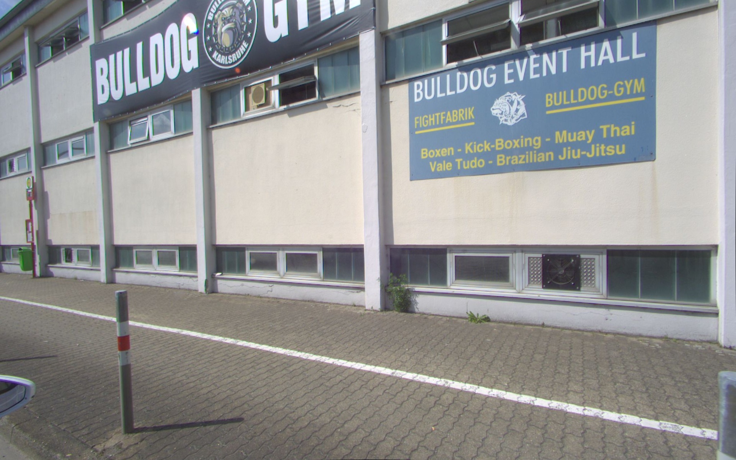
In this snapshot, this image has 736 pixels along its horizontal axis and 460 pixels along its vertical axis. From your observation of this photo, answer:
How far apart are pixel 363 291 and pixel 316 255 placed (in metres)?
1.13

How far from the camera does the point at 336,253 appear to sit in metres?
6.51

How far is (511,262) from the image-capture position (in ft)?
16.7

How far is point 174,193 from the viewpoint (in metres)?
8.84

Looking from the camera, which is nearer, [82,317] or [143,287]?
[82,317]

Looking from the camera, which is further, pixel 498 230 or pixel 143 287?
pixel 143 287

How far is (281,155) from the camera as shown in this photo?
7089mm

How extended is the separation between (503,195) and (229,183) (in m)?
5.52

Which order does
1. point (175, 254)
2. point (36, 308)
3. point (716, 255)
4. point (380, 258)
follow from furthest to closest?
point (175, 254) > point (36, 308) > point (380, 258) > point (716, 255)

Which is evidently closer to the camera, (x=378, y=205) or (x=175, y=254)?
(x=378, y=205)

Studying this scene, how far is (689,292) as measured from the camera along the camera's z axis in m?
4.12

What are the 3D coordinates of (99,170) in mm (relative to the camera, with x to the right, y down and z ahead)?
(-7356, -1758, 10312)

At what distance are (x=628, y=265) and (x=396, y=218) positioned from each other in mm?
3046

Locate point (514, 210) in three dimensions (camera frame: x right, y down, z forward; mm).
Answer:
(1940, -342, 5013)

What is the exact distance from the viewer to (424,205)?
5.64 m

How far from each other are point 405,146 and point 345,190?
1.28 metres

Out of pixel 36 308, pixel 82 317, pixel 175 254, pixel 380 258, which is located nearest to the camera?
pixel 380 258

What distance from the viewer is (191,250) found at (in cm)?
871

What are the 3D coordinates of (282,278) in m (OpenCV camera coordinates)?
(-1.65, 0.77, 7.22)

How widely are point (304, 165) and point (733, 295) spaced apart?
598cm

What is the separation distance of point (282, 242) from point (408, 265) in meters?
2.68

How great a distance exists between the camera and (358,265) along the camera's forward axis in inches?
244

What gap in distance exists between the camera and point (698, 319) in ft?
13.3
